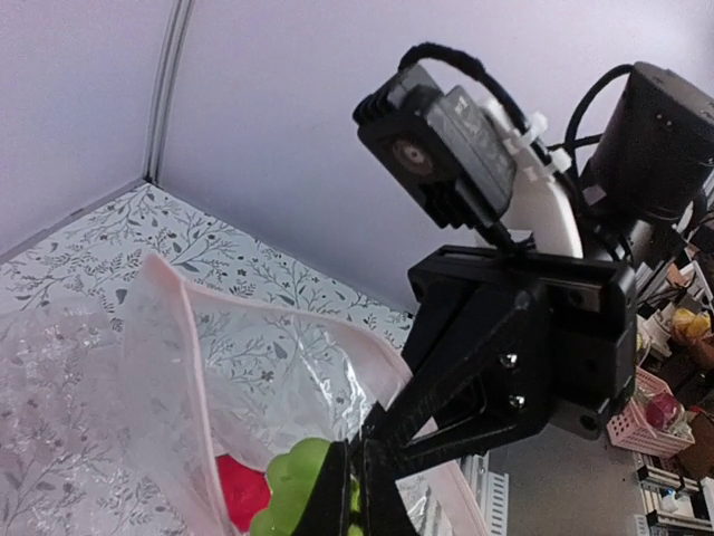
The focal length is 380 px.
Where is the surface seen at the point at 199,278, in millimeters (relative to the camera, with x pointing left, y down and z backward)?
(248, 25, -579)

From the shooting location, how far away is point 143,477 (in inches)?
12.52

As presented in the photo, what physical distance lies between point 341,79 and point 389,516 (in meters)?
0.64

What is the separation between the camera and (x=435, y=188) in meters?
0.12

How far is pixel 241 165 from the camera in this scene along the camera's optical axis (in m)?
0.72

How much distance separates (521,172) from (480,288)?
4.3cm

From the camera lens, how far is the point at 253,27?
1.900 ft

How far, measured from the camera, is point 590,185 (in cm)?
16.2

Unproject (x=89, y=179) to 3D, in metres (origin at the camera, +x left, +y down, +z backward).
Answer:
(0.501, -0.159, -0.593)

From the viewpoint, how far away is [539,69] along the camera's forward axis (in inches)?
19.48

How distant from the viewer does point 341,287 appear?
700mm

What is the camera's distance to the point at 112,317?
453mm

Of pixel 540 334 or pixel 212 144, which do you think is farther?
pixel 212 144

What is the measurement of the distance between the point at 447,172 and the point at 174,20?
0.74 m

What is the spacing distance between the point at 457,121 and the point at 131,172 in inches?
31.83

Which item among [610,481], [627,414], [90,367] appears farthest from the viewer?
[627,414]

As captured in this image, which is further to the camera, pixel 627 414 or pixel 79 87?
pixel 627 414

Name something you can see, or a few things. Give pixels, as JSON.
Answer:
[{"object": "red fruit", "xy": [240, 491]}, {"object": "grapes", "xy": [292, 484]}]
